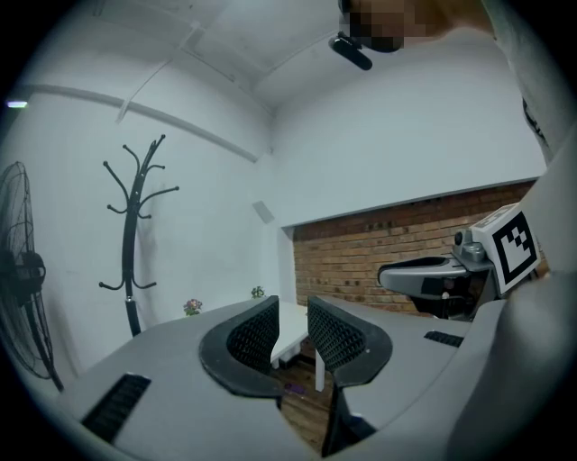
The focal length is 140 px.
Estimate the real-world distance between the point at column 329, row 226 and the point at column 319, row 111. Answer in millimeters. ~1215 millimeters.
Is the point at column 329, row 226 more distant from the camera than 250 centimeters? No.
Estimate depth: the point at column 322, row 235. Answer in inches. ~46.0 inches.
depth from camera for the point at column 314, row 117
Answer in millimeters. ~1181 millimeters.
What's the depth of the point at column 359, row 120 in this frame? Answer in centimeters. ~89.1 centimeters.
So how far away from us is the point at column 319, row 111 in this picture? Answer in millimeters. ~1148 millimeters.
